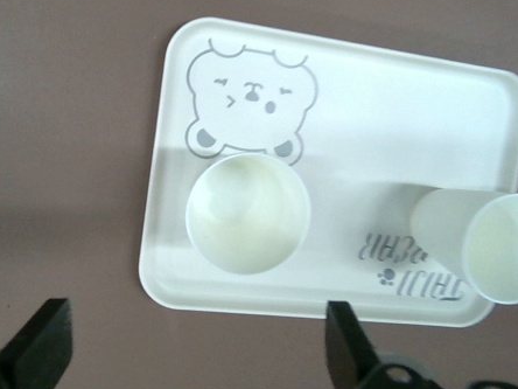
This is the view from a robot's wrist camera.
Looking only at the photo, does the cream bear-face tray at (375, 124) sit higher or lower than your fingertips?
higher
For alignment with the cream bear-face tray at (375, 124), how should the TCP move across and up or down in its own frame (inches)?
5.1 in right, 2.7 in up
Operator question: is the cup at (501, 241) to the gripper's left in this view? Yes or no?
no
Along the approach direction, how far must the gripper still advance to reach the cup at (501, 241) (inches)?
6.6 in
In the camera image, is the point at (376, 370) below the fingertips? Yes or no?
yes
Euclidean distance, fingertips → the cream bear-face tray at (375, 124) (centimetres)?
25.4 cm
